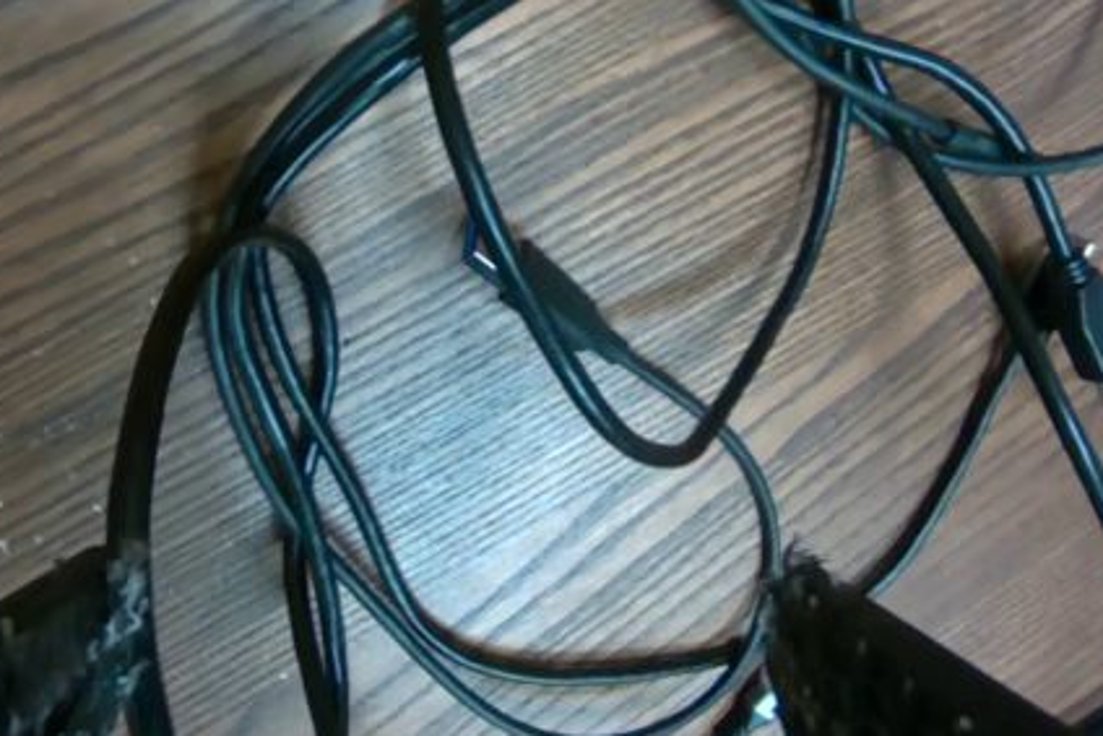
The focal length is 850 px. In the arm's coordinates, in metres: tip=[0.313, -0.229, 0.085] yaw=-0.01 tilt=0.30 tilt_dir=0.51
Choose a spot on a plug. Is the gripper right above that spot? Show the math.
Plug: at (1075, 300)
Going straight down, the gripper lands at: (345, 330)
Gap right in the image ≈ 0.187 m
Gap up in the image ≈ -0.003 m
Image right, in the arm's axes = (cos(yaw), sin(yaw)) = (cos(-0.01), sin(-0.01)) = (1.000, -0.010)
Image up, in the arm's axes = (-sin(yaw), cos(yaw)) = (0.010, 1.000)
Move = gap right * image right + gap up * image up = 0.187 * (1.000, -0.010) + (-0.003) * (0.010, 1.000) = (0.187, -0.005) m
Target = tip + move = (0.313, -0.229) + (0.187, -0.005) = (0.500, -0.234) m
Distance to move = sqrt(0.187^2 + (-0.005)^2) = 0.187 m
Lined up (within 0.02 m)? 0.187 >= 0.02, so no
